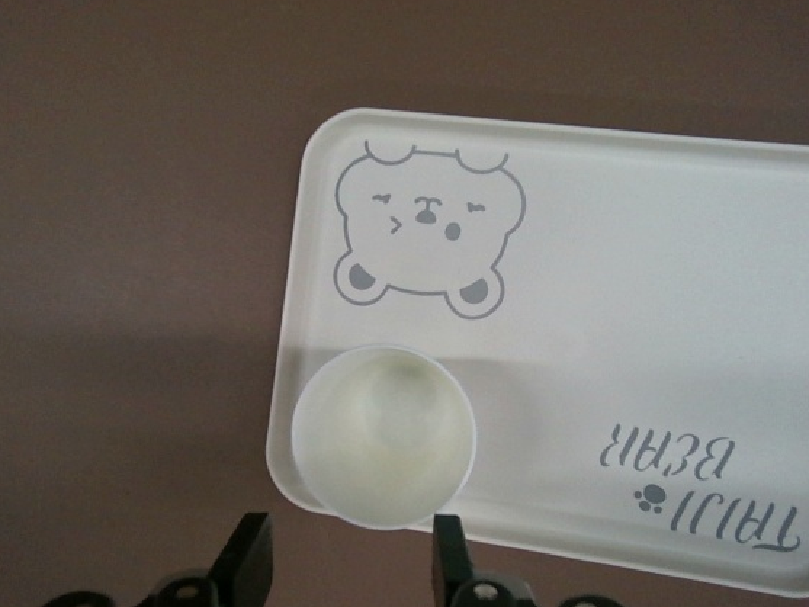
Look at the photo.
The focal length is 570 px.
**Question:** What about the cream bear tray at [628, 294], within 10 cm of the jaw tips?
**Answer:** No.

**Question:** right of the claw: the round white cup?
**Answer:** Yes.

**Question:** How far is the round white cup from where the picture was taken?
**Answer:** It's 31.4 cm away.

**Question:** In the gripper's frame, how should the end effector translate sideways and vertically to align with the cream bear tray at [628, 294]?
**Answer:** You'd move 13.8 cm right and 8.0 cm up.

